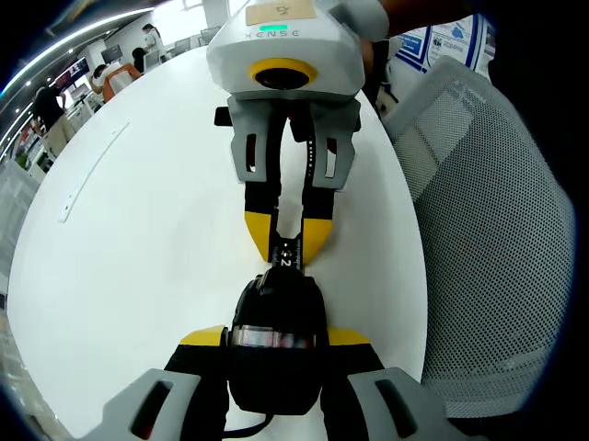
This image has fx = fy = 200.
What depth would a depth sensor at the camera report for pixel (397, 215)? 18.9cm
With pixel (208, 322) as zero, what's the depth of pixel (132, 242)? 3.7cm
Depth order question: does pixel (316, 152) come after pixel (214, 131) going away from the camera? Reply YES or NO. NO
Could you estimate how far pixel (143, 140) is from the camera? 28.6cm
